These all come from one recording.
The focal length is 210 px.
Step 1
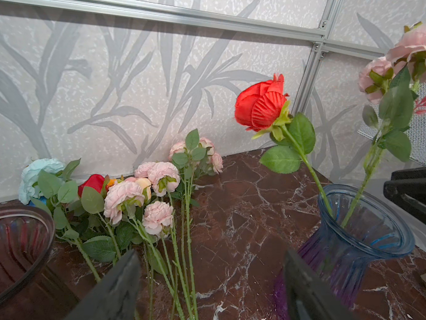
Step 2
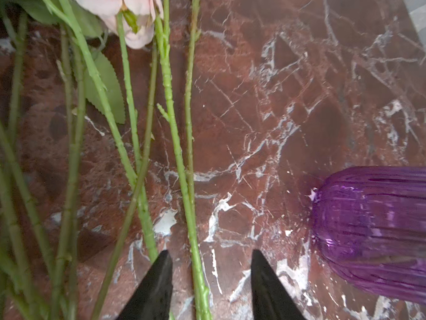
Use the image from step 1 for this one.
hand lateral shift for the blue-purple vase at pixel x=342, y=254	15.8 centimeters right
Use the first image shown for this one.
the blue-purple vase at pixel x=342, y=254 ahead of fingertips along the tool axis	10.2 centimeters
